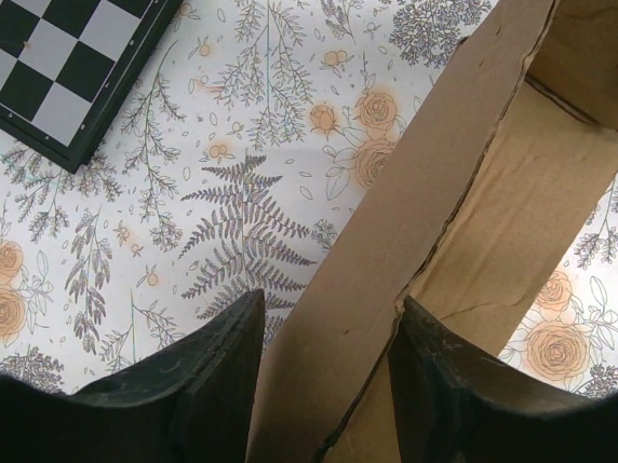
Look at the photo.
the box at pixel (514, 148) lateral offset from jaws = right by 5.4 centimetres
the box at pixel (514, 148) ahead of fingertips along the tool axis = 2.6 centimetres
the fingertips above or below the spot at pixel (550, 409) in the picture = above
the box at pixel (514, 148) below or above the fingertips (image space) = above
